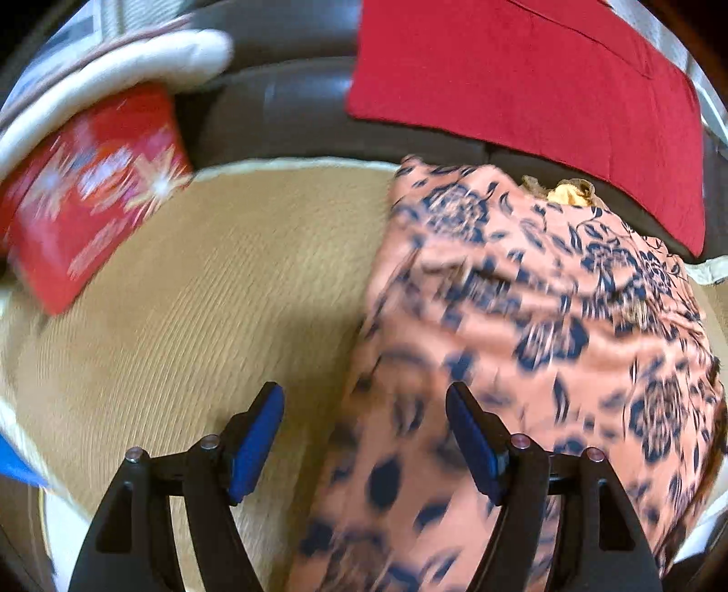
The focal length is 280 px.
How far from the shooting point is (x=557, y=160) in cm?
31.6

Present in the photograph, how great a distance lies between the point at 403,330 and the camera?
173 mm

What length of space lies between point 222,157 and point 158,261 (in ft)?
0.879

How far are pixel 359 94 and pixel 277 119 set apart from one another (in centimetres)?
13.2

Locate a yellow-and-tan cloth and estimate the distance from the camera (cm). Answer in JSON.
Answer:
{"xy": [564, 194], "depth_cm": 30.2}

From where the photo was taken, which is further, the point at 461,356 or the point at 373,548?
the point at 461,356

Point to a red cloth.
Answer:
(523,77)

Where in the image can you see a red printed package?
(86, 191)

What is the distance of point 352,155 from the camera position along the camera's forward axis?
14.66 inches

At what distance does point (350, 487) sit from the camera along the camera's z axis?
123mm

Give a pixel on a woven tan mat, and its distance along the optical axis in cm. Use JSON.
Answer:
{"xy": [204, 296], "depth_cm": 19.6}

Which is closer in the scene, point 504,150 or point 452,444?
point 452,444

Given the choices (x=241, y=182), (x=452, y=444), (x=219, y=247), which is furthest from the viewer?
(x=241, y=182)

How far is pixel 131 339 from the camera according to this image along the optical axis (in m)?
0.171

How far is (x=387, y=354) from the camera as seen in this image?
165mm

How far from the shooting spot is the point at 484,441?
0.073 m

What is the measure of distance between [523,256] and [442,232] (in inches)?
2.99

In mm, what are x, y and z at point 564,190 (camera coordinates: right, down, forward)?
(300, -178, 303)

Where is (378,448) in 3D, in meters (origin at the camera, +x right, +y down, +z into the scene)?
(0.009, 0.073, 0.135)

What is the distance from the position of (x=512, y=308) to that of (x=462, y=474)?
115 mm

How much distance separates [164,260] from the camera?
0.736ft
